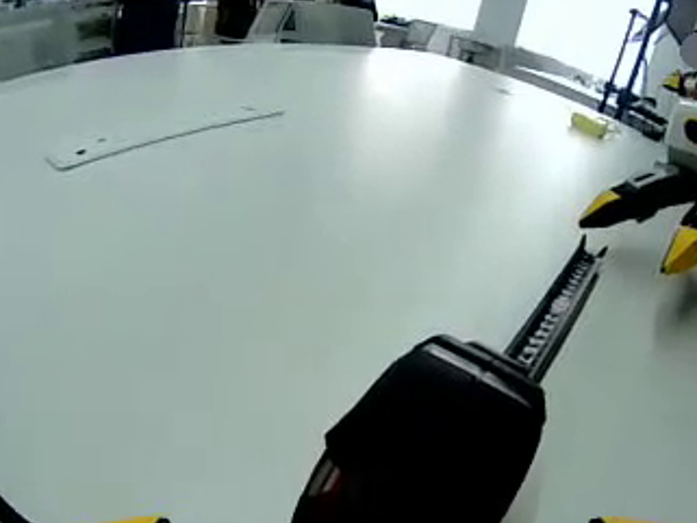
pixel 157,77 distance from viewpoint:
69.0 centimetres.
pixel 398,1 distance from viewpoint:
579.4 centimetres.
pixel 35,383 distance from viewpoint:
16.9 centimetres.
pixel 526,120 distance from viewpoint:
90.1 centimetres.
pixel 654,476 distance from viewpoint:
17.3 centimetres.
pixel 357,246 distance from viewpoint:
30.8 centimetres.
